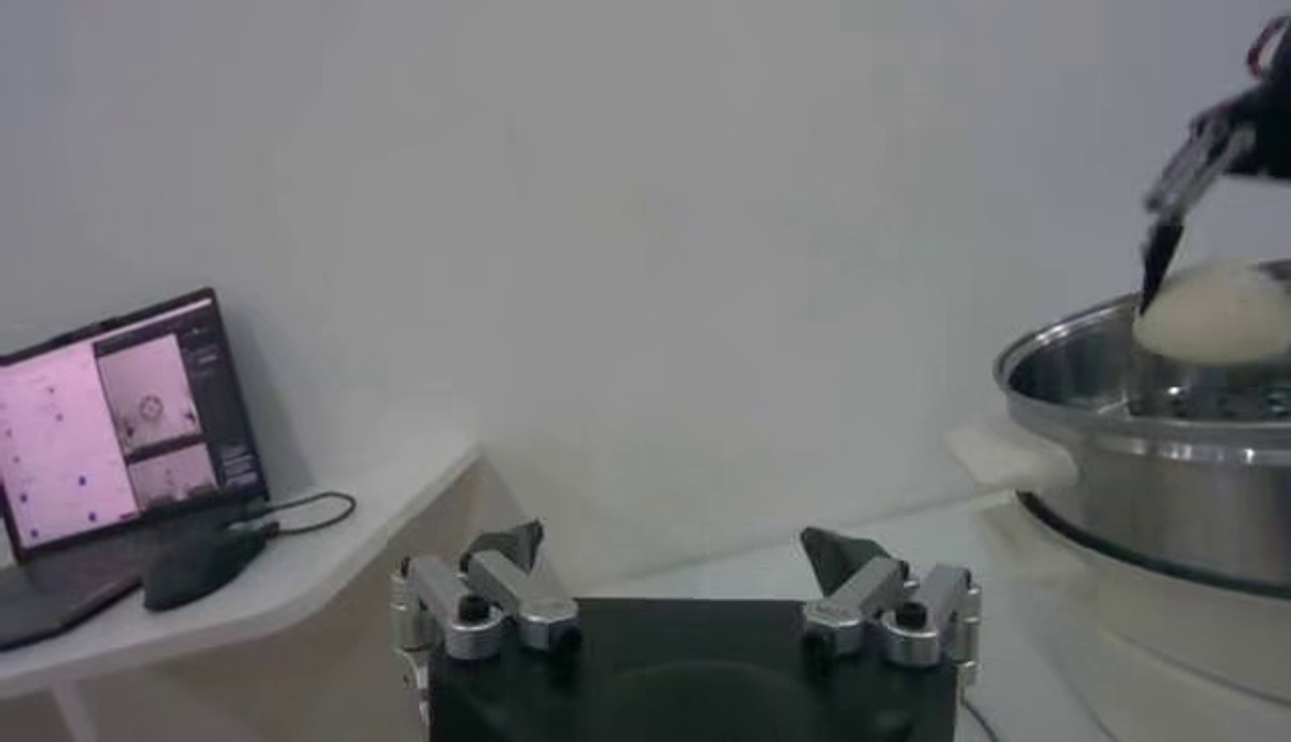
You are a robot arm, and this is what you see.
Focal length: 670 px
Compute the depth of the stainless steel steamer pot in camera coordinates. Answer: 28.0 centimetres
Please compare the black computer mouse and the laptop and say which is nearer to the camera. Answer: the black computer mouse
